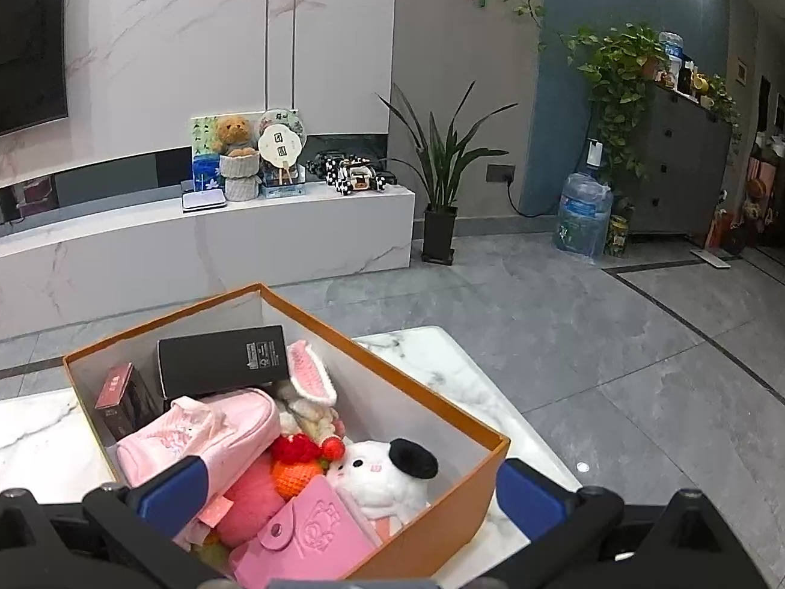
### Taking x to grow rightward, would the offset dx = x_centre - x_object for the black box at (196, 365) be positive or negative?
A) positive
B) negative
A

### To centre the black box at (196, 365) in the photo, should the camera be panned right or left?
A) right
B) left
B

